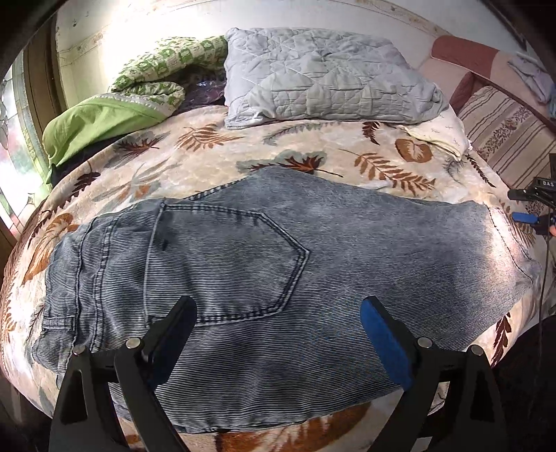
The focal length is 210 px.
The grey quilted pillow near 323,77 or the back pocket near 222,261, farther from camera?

grey quilted pillow

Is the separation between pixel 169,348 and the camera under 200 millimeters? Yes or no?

Yes

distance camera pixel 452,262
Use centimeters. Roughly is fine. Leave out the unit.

17

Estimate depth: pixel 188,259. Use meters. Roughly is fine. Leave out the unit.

0.15

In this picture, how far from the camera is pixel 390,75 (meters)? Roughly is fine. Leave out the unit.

0.38

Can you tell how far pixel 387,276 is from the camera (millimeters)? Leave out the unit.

165

